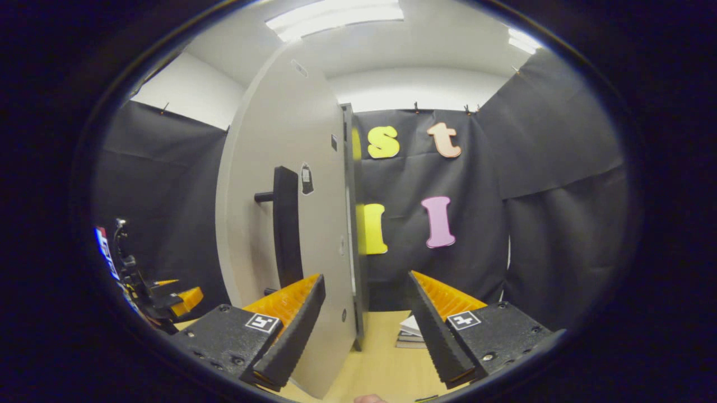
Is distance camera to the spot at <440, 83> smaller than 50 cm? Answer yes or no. no
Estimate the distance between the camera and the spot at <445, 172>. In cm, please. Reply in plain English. The camera is 90.9 cm from the spot at <445, 172>.
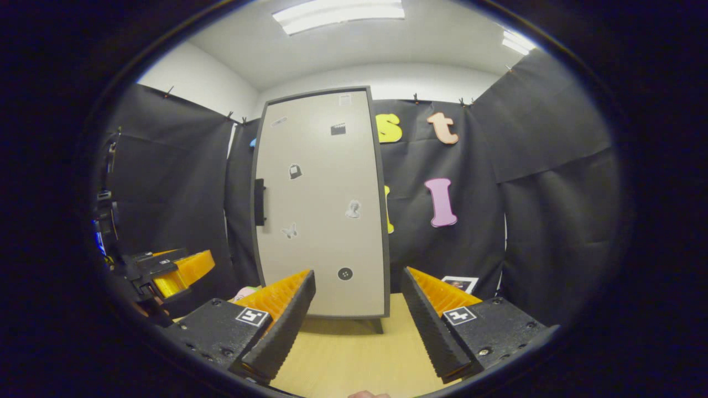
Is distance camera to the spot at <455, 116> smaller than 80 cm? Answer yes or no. no
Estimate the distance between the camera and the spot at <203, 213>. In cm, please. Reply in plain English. The camera is 83.6 cm from the spot at <203, 213>.
